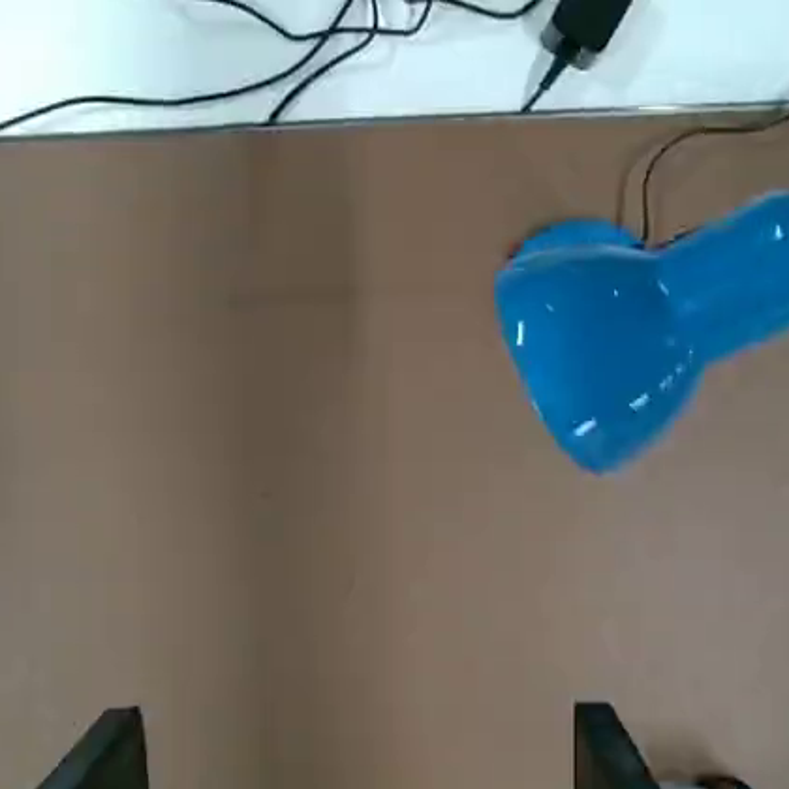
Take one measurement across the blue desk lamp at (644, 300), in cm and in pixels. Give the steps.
Real size ≈ 12.2 cm
Endpoints: (529, 388), (785, 194)
Size in the image = sqrt((785 - 529)^2 + (388 - 194)^2) = 321 px
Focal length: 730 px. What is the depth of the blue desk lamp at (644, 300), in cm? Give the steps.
Distance from the camera = focal length * real size / size in the image = 730 * 12.2 / 321 = 27.7 cm
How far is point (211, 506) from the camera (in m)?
0.600
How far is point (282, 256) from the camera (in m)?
0.601
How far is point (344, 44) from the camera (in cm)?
60.6
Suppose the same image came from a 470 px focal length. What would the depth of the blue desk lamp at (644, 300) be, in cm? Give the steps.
Distance from the camera = focal length * real size / size in the image = 470 * 12.2 / 321 = 17.9 cm
